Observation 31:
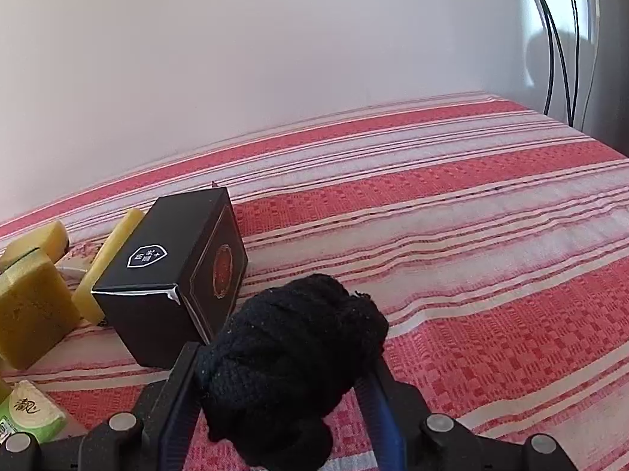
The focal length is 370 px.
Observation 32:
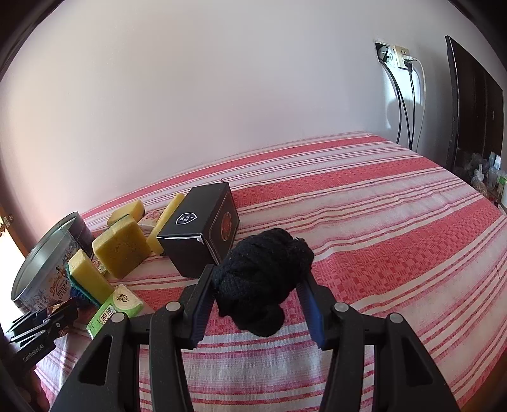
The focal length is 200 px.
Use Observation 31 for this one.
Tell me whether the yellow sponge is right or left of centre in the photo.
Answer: Left
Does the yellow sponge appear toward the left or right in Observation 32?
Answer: Left
